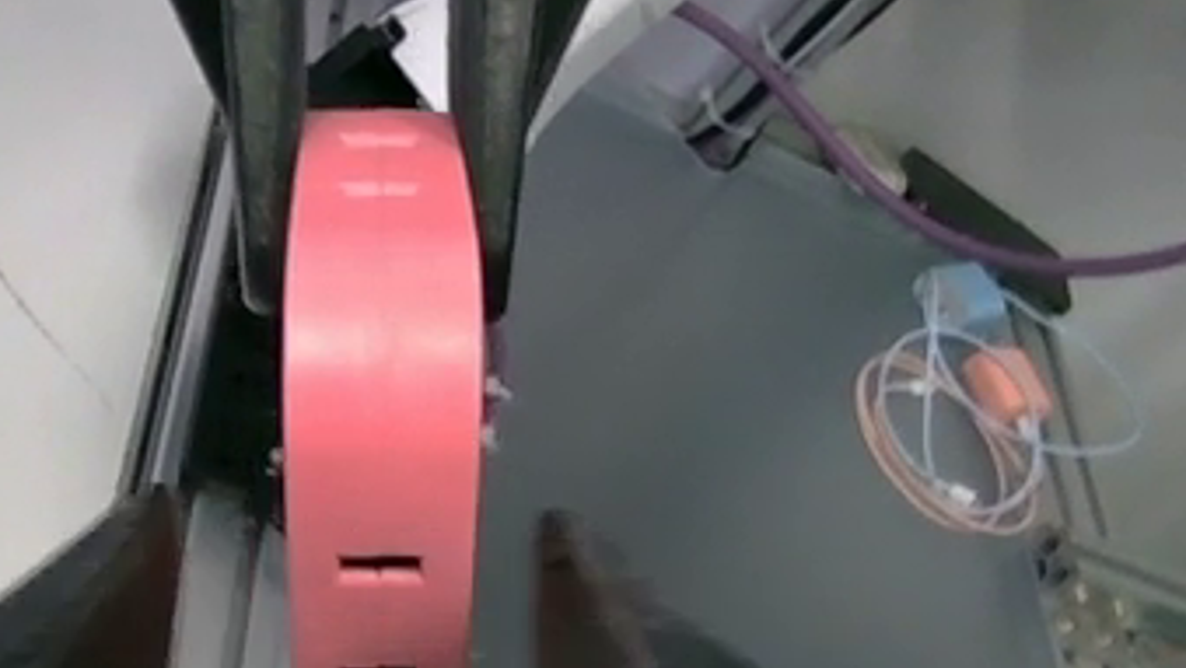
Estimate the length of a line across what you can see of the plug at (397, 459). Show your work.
Real size ≈ 1.8 cm
Edges: (285, 458), (477, 461)
Size in pixels = √((477 - 285)² + (461 - 458)²) = 192 px
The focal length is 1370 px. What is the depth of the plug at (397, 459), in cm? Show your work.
Depth = focal length · real size / size in pixels = 1370 · 1.8 / 192 = 12.8 cm
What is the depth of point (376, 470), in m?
0.13
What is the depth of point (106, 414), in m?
0.55
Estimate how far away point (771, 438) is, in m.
0.73
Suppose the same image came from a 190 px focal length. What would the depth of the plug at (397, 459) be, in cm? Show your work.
Depth = focal length · real size / size in pixels = 190 · 1.8 / 192 = 1.8 cm
